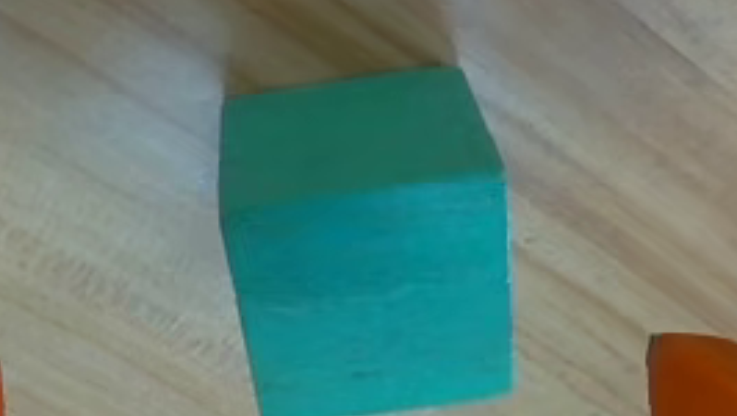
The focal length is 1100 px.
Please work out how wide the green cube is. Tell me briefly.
Looks like 0.040 m.

